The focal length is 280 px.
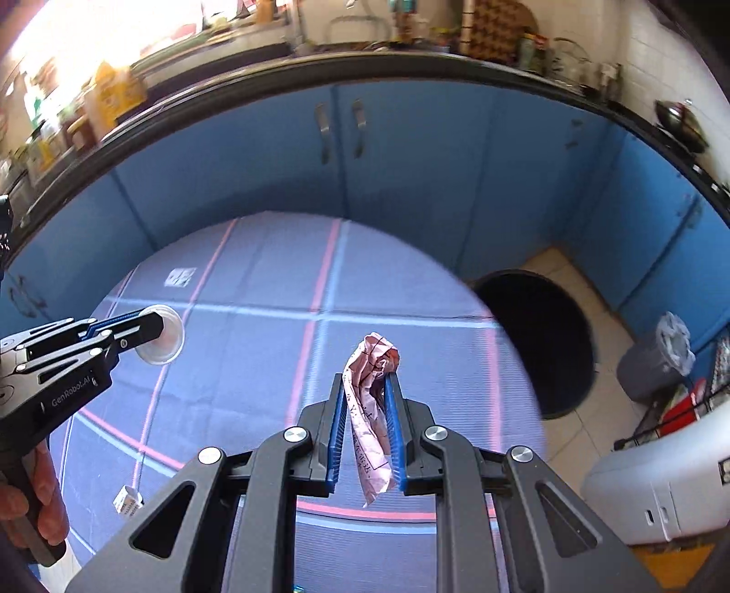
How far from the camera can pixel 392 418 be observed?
0.084m

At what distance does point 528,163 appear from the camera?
2.016ft

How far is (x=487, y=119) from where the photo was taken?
0.477 m

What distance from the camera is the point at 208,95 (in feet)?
0.870

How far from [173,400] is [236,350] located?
0.084m

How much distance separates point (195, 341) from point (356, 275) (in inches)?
7.00

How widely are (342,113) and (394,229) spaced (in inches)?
12.51

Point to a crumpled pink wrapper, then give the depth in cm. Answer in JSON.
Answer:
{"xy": [372, 411], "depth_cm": 11.1}

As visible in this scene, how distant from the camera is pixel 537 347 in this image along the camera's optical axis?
1.404ft

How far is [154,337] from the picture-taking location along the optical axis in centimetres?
14.7

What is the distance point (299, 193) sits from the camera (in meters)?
0.470

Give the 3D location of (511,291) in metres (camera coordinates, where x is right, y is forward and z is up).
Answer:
(0.226, 0.391, 0.029)

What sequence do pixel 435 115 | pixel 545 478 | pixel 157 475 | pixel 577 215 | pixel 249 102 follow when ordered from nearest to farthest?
pixel 545 478 → pixel 157 475 → pixel 249 102 → pixel 435 115 → pixel 577 215

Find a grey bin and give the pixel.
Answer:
(653,365)

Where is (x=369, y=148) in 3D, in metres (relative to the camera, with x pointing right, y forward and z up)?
(0.008, 0.452, 0.293)

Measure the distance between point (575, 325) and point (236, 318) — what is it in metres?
0.454

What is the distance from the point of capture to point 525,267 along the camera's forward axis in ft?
3.583

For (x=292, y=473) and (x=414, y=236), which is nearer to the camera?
(x=292, y=473)

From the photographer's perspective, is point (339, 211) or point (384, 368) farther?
point (339, 211)

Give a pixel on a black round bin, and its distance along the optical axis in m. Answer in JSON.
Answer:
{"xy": [539, 342], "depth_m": 0.422}
